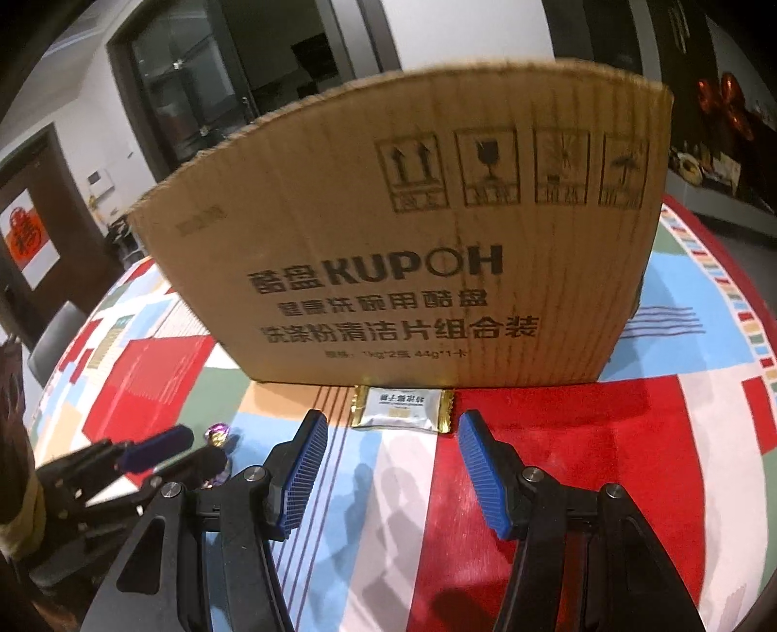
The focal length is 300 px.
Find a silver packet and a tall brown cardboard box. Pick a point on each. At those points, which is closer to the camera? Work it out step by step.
Silver packet: pixel (403, 407), depth ~ 16.3 cm
Tall brown cardboard box: pixel (413, 234), depth ~ 9.1 cm
Compare the depths: 9.1 < 16.3
Answer: tall brown cardboard box
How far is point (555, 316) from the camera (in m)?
0.107
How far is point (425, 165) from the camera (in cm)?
7.2
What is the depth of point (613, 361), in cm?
14.6
